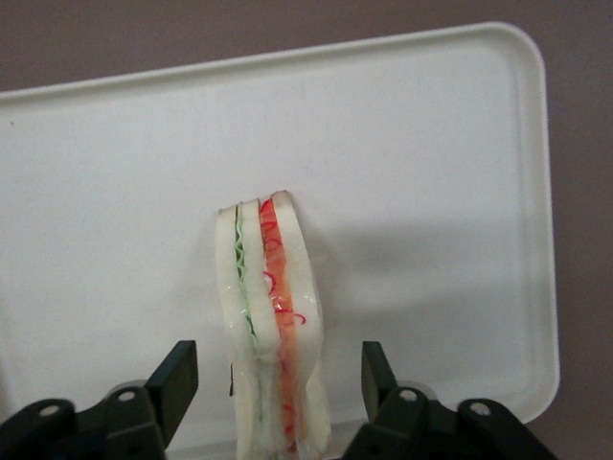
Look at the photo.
The range from the camera to the spot at pixel (454, 234) is 246 millimeters.
The distance from the camera to the spot at pixel (395, 293) is 250 millimeters.
The spot at pixel (591, 142) sits 242 millimeters from the camera.
Seen from the camera, the spot at pixel (167, 127) lies at a depth of 229 millimeters.
The spot at pixel (283, 161) lies at roughly 235 millimeters from the camera.
